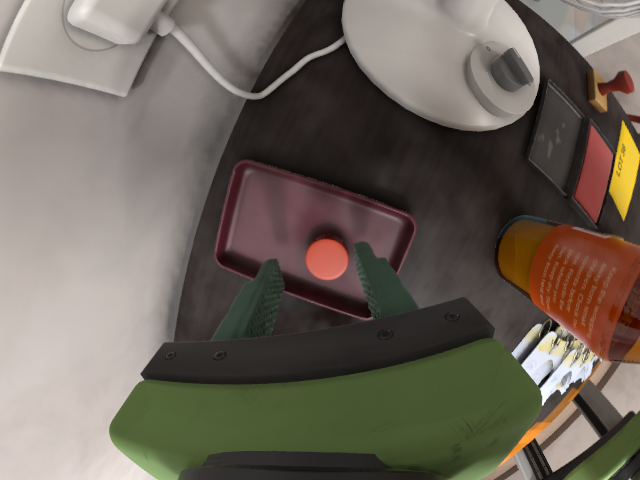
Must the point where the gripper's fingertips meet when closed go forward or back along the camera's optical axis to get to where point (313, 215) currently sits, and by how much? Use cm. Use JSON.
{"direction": "forward", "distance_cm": 2.8}

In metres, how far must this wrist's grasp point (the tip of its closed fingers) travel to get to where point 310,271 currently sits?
0.02

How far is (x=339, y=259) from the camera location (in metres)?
0.20

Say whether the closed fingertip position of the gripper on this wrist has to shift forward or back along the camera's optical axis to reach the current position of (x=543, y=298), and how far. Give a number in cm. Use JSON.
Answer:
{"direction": "back", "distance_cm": 6.2}

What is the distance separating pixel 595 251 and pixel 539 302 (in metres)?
0.06

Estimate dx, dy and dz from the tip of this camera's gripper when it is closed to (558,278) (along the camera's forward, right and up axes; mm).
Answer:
(-78, 156, -6)

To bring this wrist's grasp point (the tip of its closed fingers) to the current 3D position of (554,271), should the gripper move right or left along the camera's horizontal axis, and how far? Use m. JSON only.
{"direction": "right", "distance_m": 0.157}

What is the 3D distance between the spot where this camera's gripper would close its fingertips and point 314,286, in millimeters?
48

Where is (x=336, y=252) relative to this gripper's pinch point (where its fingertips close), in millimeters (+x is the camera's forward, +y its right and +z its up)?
(14, 15, 9)

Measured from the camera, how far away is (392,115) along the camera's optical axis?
7.41 inches

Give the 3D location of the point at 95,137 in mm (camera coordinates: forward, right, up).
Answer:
(92, -128, 59)

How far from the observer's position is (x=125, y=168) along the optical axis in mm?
128

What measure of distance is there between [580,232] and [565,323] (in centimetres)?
6.3

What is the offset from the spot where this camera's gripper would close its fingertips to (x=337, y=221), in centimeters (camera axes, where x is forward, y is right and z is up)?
(2.6, 1.6, 3.5)

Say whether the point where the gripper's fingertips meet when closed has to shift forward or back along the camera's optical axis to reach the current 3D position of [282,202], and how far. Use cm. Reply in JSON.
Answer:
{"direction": "forward", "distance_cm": 2.9}

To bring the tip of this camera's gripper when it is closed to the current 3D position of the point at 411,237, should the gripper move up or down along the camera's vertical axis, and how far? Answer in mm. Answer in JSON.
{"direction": "up", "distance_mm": 21}

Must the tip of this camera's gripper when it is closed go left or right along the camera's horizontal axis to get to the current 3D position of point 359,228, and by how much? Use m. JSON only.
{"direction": "right", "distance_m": 0.035}

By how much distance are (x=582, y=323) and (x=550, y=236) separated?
2.81 inches

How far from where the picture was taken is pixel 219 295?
24.7 centimetres

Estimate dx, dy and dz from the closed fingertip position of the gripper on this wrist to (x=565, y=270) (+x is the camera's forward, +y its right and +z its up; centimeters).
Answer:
(-8.3, 15.7, 0.0)
